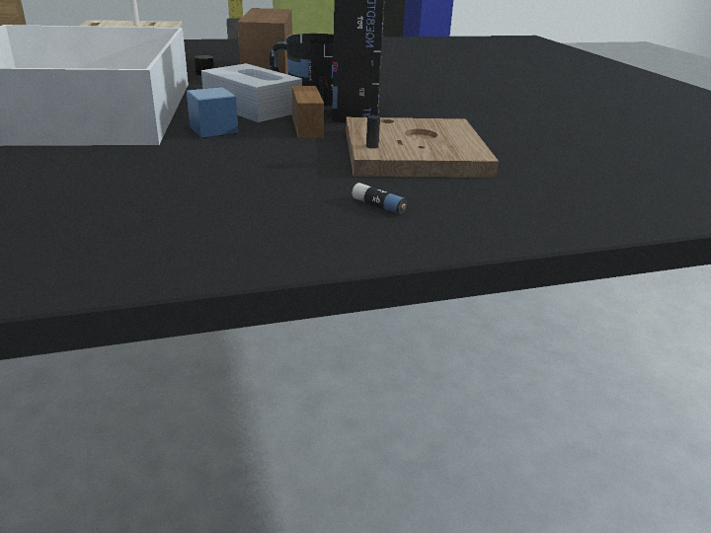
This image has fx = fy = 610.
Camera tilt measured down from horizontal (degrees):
30
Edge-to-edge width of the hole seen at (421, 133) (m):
0.036
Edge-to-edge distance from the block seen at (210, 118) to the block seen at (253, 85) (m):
0.032
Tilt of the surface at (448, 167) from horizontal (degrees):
90
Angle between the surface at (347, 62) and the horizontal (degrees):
90
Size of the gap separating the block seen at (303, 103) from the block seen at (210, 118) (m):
0.066
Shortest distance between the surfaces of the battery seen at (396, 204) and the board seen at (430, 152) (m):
0.049
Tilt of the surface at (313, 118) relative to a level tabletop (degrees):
90
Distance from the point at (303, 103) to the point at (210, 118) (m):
0.103
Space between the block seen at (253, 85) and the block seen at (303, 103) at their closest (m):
0.013
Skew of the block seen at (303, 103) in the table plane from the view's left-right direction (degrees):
80
